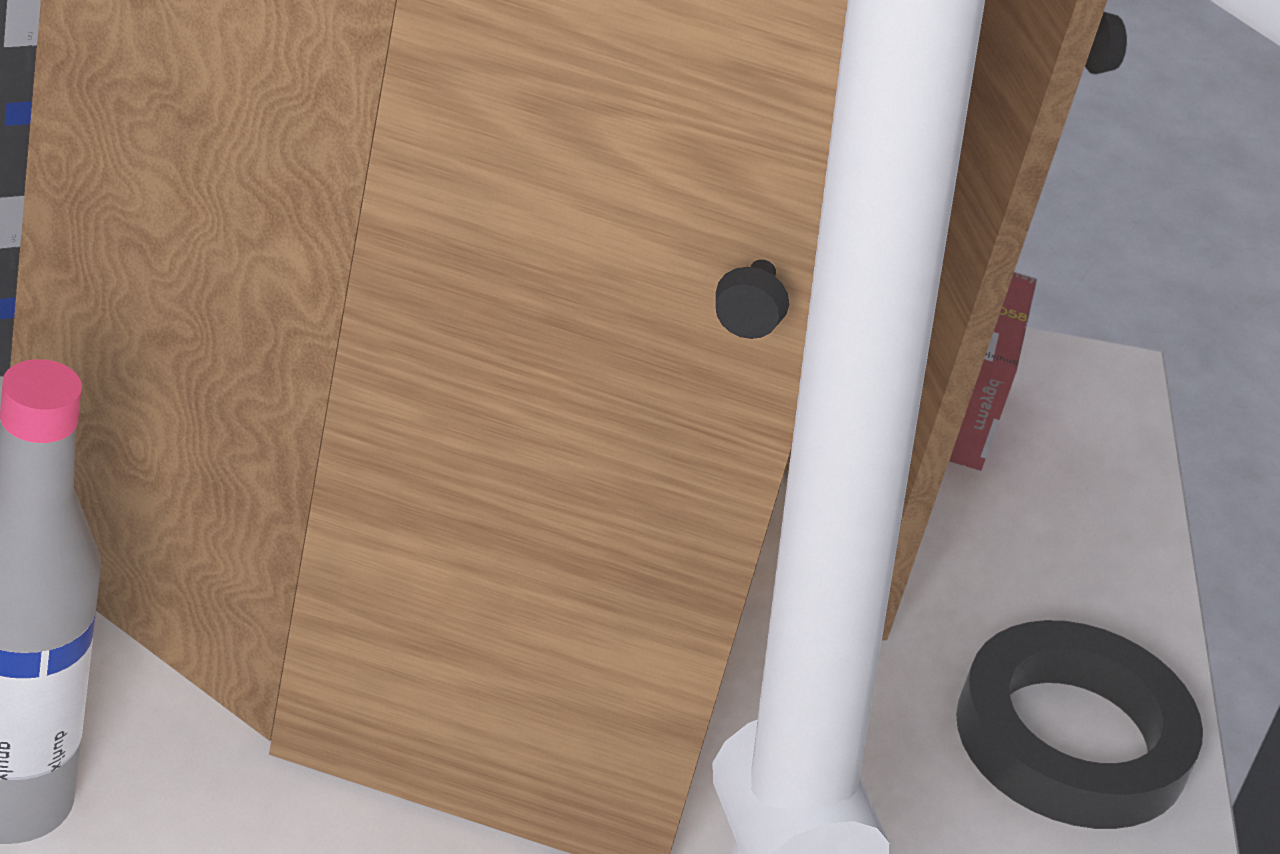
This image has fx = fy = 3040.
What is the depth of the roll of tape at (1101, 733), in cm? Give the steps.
True size ≈ 11.3 cm
Edge pixels: (966, 679), (1191, 769)
Apparent size = √((1191 - 966)² + (769 - 679)²) = 242 px
Distance from the camera = focal length · true size / apparent size = 3040 · 11.3 / 242 = 142.0 cm
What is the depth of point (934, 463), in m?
1.422
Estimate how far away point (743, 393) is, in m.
1.176
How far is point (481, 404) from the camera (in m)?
1.211
